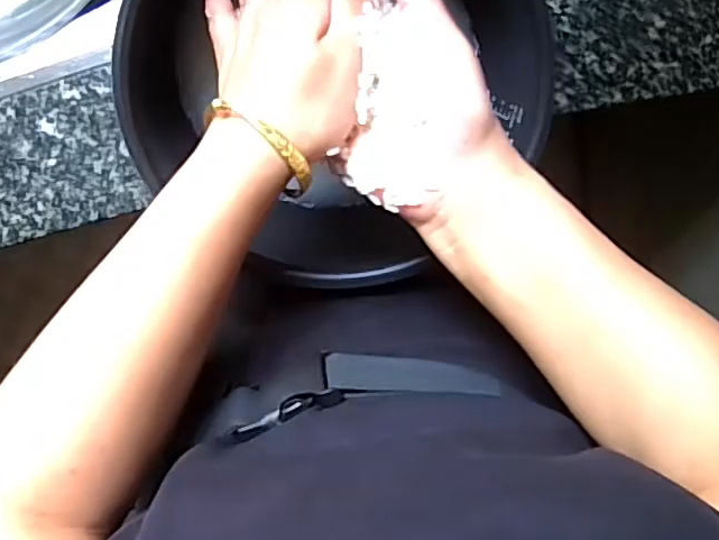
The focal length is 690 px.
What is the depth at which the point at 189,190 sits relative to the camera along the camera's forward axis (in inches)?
11.78

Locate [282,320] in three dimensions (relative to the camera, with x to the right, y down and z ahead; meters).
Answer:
(-0.044, 0.029, 0.394)

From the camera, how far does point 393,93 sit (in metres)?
0.312

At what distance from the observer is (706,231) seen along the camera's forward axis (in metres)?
0.854

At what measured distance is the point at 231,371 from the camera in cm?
37.2

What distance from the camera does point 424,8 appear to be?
30.3 cm

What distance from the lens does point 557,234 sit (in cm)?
29.8

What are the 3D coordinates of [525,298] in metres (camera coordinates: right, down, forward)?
(0.075, 0.013, 0.307)

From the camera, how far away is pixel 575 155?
1260 mm

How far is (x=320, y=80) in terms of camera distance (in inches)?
11.67

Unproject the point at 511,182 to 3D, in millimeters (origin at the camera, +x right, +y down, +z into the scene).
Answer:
(68, -38, 300)

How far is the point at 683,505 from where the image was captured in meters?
0.216
